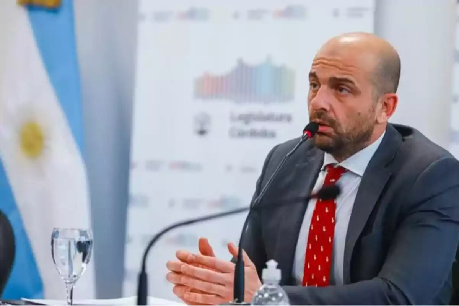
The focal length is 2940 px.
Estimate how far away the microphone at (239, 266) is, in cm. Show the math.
Opposite edges: (311, 121), (233, 300)
Actual size across the view: about 37.0 cm
Size in pixels = sqrt((311 - 233)^2 + (300 - 121)^2) = 195 px
Depth = focal length * actual size / size in pixels = 2940 * 37.0 / 195 = 557.8 cm
